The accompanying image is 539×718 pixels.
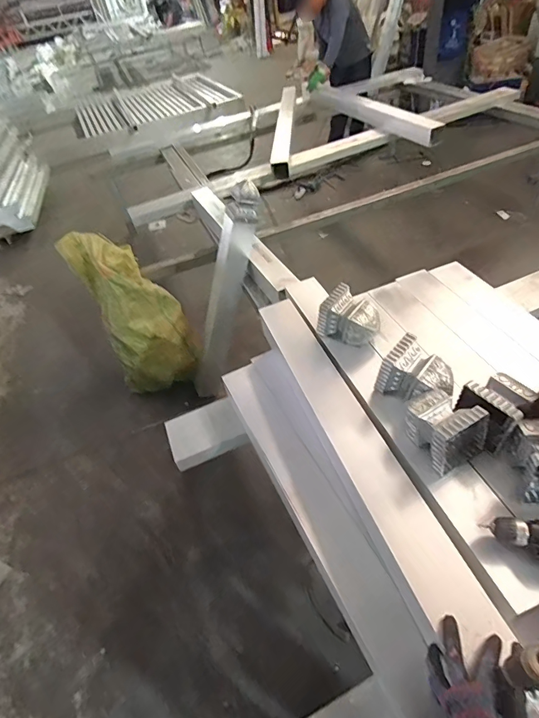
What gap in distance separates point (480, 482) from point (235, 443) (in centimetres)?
59.9

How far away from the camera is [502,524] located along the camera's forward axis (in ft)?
2.089

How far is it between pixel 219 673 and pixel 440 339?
118.7 centimetres

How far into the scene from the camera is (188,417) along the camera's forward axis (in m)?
1.159

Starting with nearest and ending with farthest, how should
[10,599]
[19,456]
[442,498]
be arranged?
[442,498] < [10,599] < [19,456]

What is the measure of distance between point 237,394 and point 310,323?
27.6cm

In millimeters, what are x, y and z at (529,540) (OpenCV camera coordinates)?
(404, 283, 627)

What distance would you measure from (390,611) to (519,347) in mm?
635

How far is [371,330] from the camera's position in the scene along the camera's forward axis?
962mm

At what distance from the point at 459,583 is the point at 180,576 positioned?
108.0 cm

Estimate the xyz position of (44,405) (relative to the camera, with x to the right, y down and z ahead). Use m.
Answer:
(-1.145, 0.237, 2.052)

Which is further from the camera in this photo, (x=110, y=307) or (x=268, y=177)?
(x=268, y=177)

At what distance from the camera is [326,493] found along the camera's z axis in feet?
2.833

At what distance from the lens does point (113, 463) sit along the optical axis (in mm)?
1754

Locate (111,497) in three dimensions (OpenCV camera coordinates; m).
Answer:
(-0.654, 0.573, 1.667)

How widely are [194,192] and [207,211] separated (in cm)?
19.7

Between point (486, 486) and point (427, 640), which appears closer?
point (427, 640)

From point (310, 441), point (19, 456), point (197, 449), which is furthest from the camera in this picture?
point (19, 456)

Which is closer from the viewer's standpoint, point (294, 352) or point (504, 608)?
point (504, 608)

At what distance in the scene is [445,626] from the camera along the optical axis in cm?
58.0

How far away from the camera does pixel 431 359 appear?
0.828 meters

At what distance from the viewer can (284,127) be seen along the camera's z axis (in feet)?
7.781

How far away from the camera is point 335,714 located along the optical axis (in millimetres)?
691
